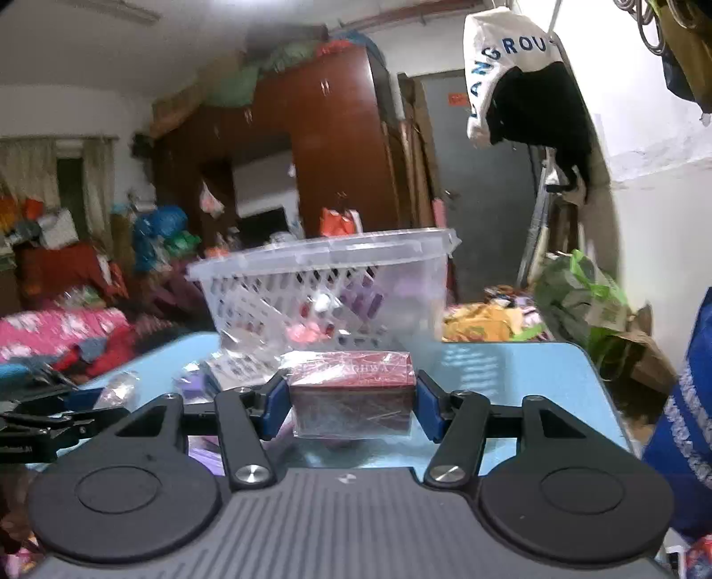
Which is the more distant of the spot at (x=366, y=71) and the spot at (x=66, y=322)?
spot at (x=366, y=71)
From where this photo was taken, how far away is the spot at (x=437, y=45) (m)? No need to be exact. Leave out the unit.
2.3
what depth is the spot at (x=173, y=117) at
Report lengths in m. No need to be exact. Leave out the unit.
2.9
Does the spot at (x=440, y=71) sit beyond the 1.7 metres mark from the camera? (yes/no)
yes
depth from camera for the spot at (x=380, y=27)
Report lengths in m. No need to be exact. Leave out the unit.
2.4
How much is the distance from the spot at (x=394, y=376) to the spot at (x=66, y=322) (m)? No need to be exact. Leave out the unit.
2.0
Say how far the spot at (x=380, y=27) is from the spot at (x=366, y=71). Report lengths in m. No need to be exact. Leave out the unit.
0.9
